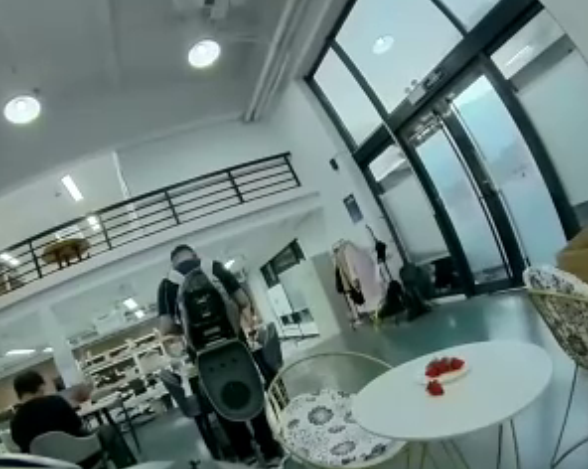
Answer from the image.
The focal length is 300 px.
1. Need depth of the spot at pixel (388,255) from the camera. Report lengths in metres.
4.907 metres
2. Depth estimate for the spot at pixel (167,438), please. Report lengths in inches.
104.2 inches
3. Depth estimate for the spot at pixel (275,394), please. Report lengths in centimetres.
107.1 centimetres
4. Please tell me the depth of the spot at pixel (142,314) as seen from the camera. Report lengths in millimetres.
4326 millimetres
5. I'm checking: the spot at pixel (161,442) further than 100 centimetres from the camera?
yes
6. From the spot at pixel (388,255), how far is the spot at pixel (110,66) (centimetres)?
535.5 centimetres
